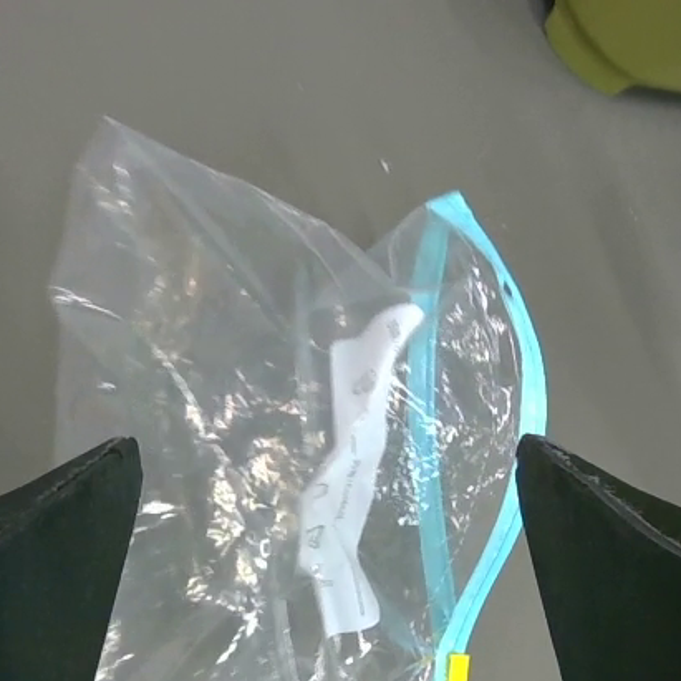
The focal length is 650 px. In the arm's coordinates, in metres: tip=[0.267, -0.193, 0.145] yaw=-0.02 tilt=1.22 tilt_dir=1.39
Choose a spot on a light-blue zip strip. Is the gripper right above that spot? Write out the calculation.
Light-blue zip strip: at (454, 615)
Going straight down, the gripper lands at: (201, 505)
Offset right in the picture ≈ 0.100 m
Offset up in the picture ≈ -0.043 m
Picture right, in the arm's axes = (cos(yaw), sin(yaw)) = (cos(-0.02), sin(-0.02)) = (1.000, -0.020)
Picture up, in the arm's axes = (-sin(yaw), cos(yaw)) = (0.020, 1.000)
Move = offset right · picture right + offset up · picture up = 0.100 · (1.000, -0.020) + (-0.043) · (0.020, 1.000) = (0.099, -0.045) m
Goal = tip + move = (0.267, -0.193) + (0.099, -0.045) = (0.366, -0.238) m
Length of the move = √(0.099² + (-0.045)²) = 0.109 m
Lined up (within 0.02 m)? 0.109 ≥ 0.02, so no
